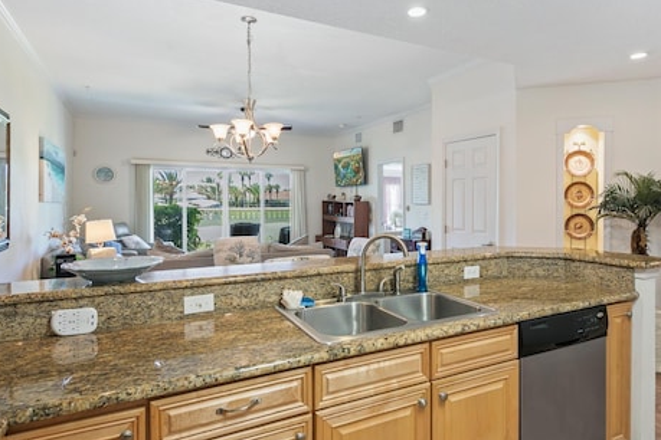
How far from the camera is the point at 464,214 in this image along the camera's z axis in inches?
168

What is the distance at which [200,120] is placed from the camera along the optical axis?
7.11 metres

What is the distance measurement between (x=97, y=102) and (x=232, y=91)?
7.18ft

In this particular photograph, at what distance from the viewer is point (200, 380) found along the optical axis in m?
1.21

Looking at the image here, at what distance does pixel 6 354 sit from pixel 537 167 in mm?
3766

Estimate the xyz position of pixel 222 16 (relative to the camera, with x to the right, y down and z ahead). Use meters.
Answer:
(-0.79, -1.51, 3.07)

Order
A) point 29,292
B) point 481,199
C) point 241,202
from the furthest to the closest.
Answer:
1. point 241,202
2. point 481,199
3. point 29,292

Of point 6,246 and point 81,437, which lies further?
point 6,246

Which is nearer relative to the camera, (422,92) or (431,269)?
(431,269)

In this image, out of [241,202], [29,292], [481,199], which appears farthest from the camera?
[241,202]

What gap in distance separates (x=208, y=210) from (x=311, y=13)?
633cm

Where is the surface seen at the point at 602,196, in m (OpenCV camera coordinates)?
(2.35, -0.21, 3.40)

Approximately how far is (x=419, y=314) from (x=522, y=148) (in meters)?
2.30

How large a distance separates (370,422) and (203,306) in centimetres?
82

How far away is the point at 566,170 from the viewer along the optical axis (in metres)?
4.05

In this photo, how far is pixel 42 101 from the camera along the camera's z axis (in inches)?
177

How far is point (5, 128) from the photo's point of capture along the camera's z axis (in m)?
3.20

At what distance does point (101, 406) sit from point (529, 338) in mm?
1565

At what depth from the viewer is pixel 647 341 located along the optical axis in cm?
203

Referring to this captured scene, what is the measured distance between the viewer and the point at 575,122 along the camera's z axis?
354cm

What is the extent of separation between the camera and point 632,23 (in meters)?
2.23

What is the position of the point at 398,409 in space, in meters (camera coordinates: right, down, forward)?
(0.25, 0.68, 1.51)
